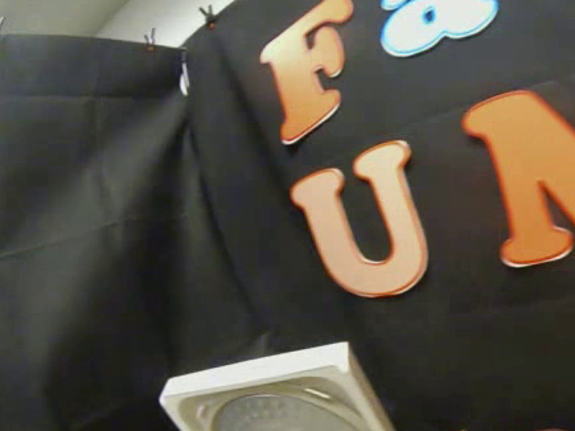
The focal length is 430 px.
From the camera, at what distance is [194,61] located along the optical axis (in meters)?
1.250

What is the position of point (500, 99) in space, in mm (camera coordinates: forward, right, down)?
(608, 328, -223)

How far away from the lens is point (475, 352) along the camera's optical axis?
694 millimetres

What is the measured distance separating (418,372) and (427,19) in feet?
2.632

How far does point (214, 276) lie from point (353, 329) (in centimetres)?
40.3

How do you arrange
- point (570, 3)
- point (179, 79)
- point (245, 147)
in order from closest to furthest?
1. point (570, 3)
2. point (245, 147)
3. point (179, 79)

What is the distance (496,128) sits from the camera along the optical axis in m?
0.617

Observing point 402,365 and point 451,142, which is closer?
point 451,142

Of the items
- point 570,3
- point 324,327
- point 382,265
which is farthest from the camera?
point 324,327

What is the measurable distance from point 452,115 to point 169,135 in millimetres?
806

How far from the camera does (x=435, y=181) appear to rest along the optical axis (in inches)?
28.05

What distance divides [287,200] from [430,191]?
0.404 m

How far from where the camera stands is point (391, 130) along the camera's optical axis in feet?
2.527

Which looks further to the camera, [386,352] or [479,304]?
[386,352]

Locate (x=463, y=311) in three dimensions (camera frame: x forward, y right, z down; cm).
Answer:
(70.3, 31.2, 19.9)

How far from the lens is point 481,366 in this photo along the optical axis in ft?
2.258

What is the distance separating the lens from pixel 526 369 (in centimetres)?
62.3

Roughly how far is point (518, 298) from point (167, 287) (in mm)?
785

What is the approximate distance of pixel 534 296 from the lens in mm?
602

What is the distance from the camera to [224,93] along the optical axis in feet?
3.779

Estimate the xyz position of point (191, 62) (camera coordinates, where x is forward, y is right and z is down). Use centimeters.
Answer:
(126.3, -35.9, -52.5)

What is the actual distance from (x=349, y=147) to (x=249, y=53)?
47.7cm

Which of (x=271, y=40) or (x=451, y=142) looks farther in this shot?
(x=271, y=40)
